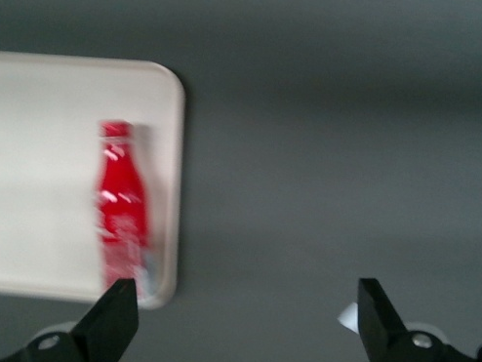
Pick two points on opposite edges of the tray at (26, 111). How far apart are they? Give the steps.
True size ≈ 27.4 cm
Opposite edges: (57, 298), (68, 57)
Size in the image = sqrt((68 - 57)^2 + (298 - 57)^2) = 241 px
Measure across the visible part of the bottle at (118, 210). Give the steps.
True size ≈ 4.9 cm
Opposite edges: (97, 212), (148, 209)
Size in the image = sqrt((148 - 97)^2 + (212 - 209)^2) = 51 px
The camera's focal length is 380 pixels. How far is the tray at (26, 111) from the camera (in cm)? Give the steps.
Depth = focal length * true size / size in the image = 380 * 27.4 / 241 = 43.2 cm
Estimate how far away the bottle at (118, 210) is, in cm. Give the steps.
Depth = focal length * true size / size in the image = 380 * 4.9 / 51 = 36.5 cm
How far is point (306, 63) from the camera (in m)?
0.399
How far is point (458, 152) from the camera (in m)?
0.398
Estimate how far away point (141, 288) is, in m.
0.408
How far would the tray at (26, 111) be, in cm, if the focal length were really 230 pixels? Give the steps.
Depth = focal length * true size / size in the image = 230 * 27.4 / 241 = 26.1 cm
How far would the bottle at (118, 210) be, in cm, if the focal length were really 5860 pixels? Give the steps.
Depth = focal length * true size / size in the image = 5860 * 4.9 / 51 = 563.0 cm
